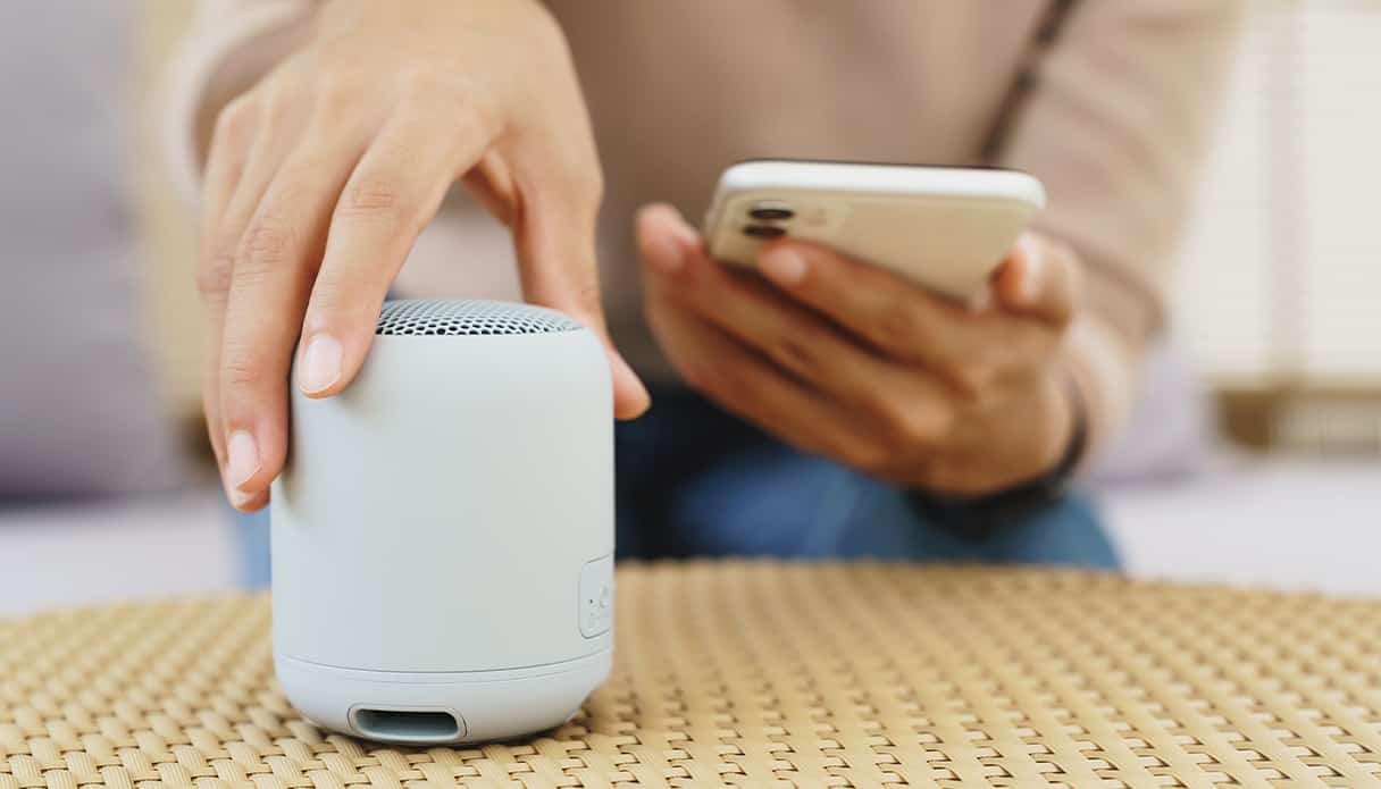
- depth from camera for the smartphone
- 0.540m
- What's the range from the camera to the black bracelet?
- 0.755m
- For this image, determine the depth of the white cylindrical speaker.
- 0.456m
- Along the viewing direction, how far away is pixel column 492, row 580?
- 0.460m
- Ranking pixel column 664, row 513 and pixel column 335, row 655 by distance from the camera, which comes out farther?
- pixel column 664, row 513
